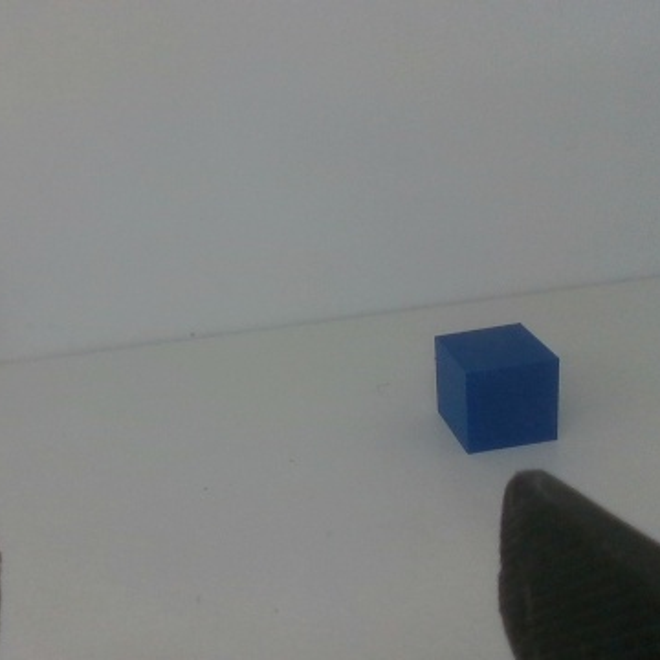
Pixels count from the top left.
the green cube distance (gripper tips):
not in frame
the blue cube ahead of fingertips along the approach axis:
0.29 meters
